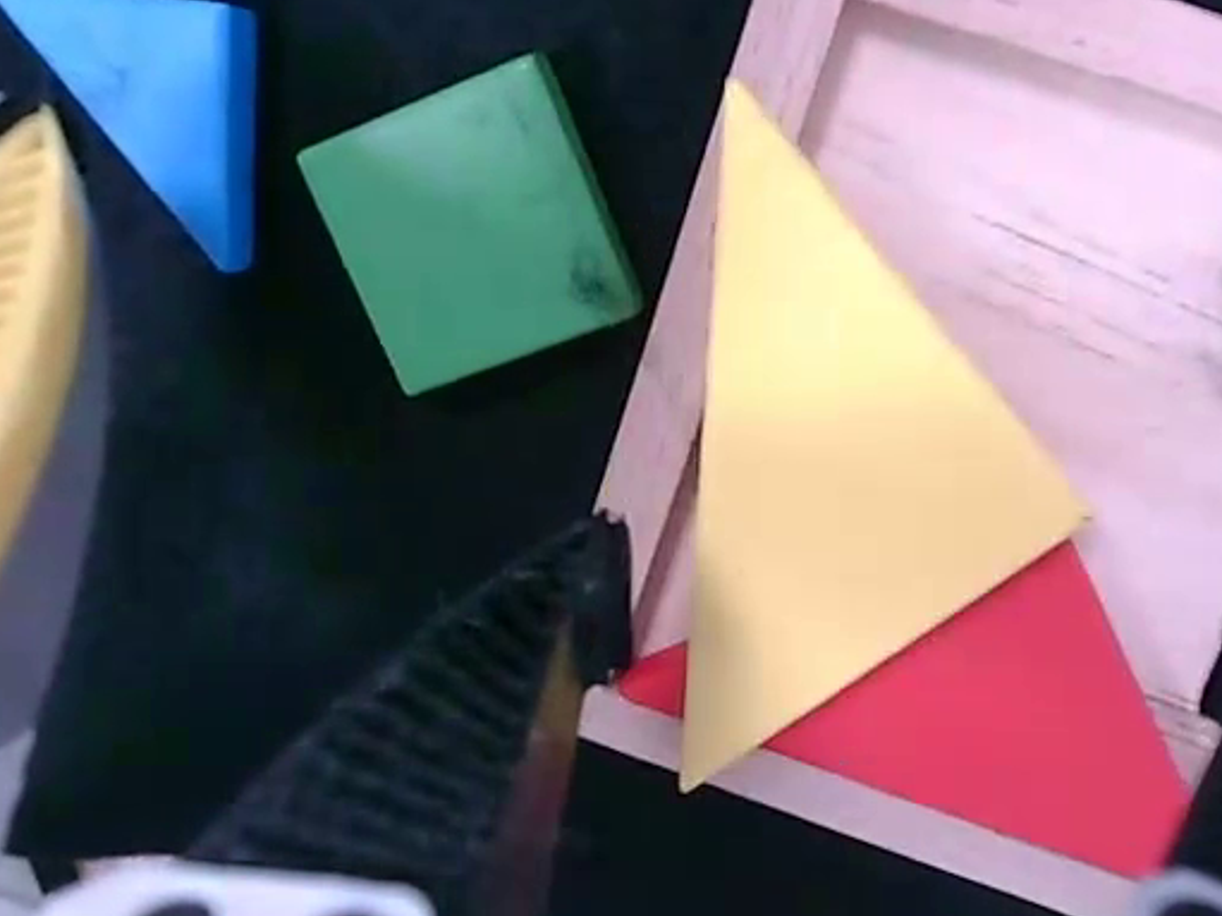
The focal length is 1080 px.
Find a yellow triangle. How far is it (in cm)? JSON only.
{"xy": [876, 491], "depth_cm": 14.5}
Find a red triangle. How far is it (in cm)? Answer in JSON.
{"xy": [1007, 721], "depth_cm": 15.4}
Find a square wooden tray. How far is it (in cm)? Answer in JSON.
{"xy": [1199, 230], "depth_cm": 13.6}
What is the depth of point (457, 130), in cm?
13.8
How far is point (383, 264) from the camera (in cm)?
14.5
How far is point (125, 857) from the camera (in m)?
0.19
